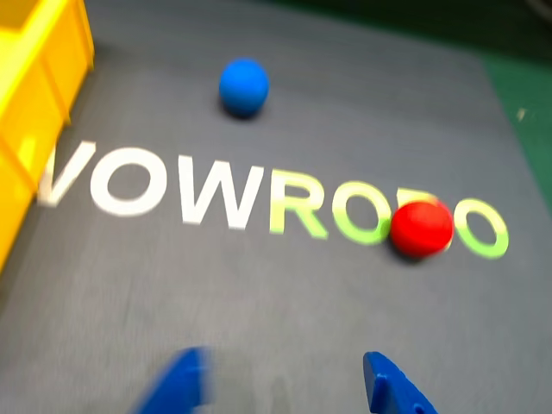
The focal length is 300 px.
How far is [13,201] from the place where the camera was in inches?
5.20

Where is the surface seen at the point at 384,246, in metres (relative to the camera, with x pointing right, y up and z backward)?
(0.066, -0.021, -0.181)

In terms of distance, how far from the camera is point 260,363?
0.136m

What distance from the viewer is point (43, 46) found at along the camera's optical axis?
12.8cm

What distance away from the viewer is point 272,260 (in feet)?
0.533

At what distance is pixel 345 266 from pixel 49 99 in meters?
0.176

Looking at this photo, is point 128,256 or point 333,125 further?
point 333,125

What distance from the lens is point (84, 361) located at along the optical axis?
4.88 inches

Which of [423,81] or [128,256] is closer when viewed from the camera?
[128,256]

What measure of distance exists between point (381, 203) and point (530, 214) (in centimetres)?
11.9

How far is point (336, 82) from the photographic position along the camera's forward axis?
242 millimetres

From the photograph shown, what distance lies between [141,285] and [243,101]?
0.122 metres

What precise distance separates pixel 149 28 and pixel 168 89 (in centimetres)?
6.5

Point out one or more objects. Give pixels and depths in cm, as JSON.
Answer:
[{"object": "yellow bin", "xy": [34, 111], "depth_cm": 13.6}, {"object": "blue ball", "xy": [243, 85], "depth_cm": 18.3}, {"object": "red ball", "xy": [421, 228], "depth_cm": 16.7}]

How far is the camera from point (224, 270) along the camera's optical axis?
0.155m

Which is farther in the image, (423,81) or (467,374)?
(423,81)

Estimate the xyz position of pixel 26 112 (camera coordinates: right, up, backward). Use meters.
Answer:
(-0.108, 0.043, -0.129)

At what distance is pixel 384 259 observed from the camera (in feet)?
0.580
